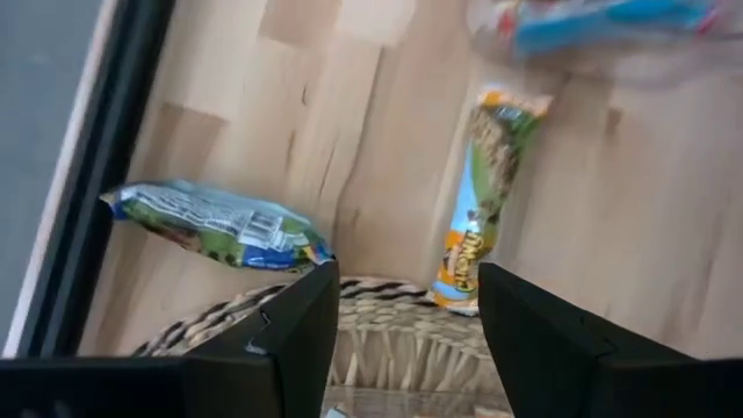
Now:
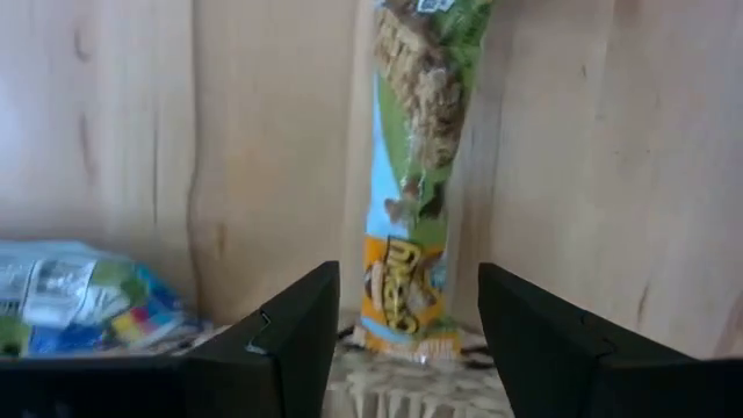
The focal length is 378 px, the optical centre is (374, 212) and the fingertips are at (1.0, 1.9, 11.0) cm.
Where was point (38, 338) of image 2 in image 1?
[249, 253]
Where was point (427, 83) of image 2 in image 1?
[502, 152]
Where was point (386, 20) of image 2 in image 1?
[480, 116]
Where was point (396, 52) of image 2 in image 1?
[486, 133]
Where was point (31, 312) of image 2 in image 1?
[244, 238]
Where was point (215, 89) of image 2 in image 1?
[374, 132]
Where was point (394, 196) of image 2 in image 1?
[474, 209]
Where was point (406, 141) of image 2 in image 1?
[486, 179]
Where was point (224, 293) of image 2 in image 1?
[347, 254]
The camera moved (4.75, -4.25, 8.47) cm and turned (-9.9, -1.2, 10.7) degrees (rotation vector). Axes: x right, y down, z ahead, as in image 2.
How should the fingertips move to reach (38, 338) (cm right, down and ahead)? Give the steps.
In image 1: (249, 253)
Lens distortion: small
Without the rotation = (249, 253) rotated by (9.9, 1.2, -10.7) degrees = (262, 209)
Disparity in x = 262 - 38 = 224 px
Pixels from centre = 262 - 374 = -112 px
Depth = (focal length * move right - pixels from centre * move ahead) / disparity = (378 * 4.75 - (-112) * 8.47) / 224 = (1795.5 - (-948.64)) / 224 = 2744.14 / 224 = 12.3 cm
Right of the camera ≈ -11.1 cm
Down from the camera ≈ 4.2 cm
From the fingertips = (right, down, depth) - fingertips = (-11.1, 4.2, 12.3) - (1.0, 1.9, 11.0) = (-12.1, 2.3, 1.3) cm
Would closing now pinch that exact spot? no
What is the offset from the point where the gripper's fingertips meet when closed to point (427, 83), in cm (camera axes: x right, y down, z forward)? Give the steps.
In image 1: (502, 152)
Lens distortion: small
Without the rotation = (502, 152) rotated by (9.9, 1.2, -10.7) degrees = (497, 57)
Disparity in x = 497 - 427 = 70 px
Pixels from centre = 497 - 374 = 123 px
Depth = (focal length * move right - pixels from centre * move ahead) / disparity = (378 * 4.75 - 123 * 8.47) / 70 = (1795.5 - 1041.81) / 70 = 753.69 / 70 = 10.8 cm
Right of the camera = (x - centre x) * depth / focal length = (427 - 374) * 10.8 / 378 = 1.5 cm
Down from the camera = (y - centre y) * depth / focal length = (83 - 212) * 10.8 / 378 = -3.7 cm
From the fingertips = (right, down, depth) - fingertips = (1.5, -3.7, 10.8) - (1.0, 1.9, 11.0) = (0.5, -5.6, -0.2) cm
Would closing now pinch that exact spot? no
